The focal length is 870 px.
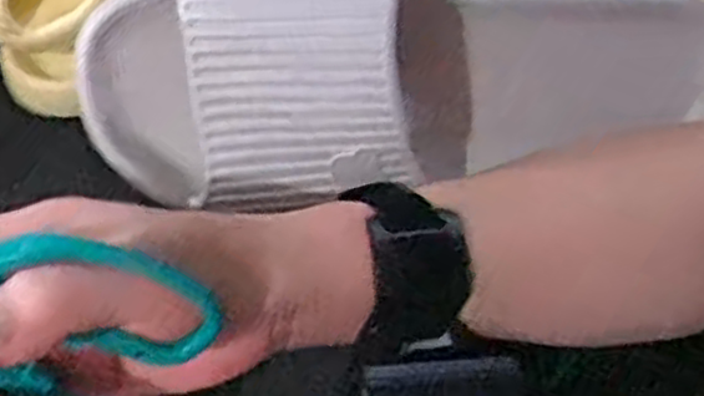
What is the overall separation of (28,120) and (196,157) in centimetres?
12.4

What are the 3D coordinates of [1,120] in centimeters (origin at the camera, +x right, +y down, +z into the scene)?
(-18.6, -4.1, 45.6)

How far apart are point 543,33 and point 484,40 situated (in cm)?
2.6

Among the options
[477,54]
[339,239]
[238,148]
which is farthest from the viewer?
[477,54]

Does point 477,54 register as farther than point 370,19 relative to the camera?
Yes

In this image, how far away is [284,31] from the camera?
0.336 meters

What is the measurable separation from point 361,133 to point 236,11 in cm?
7.0

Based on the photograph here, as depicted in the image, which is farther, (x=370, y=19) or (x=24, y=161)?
(x=24, y=161)

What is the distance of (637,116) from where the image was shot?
412 millimetres

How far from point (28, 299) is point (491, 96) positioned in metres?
0.244

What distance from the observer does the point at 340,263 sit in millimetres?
315

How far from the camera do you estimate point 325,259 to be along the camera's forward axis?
0.314 meters

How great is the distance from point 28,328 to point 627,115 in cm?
28.9

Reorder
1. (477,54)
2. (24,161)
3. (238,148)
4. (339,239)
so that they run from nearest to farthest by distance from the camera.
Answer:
(339,239) → (238,148) → (477,54) → (24,161)

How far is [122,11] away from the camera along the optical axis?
374 millimetres

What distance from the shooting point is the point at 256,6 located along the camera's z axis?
34.5cm

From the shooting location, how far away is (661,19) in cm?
38.0

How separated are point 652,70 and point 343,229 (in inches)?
6.78

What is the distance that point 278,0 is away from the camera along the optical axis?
347 millimetres

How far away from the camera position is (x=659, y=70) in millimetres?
396

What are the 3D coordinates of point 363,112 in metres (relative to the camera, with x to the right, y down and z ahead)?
(0.004, -0.033, 0.335)

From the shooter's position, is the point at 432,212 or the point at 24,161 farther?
the point at 24,161

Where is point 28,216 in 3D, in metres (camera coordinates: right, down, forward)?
(-0.107, 0.006, 0.286)
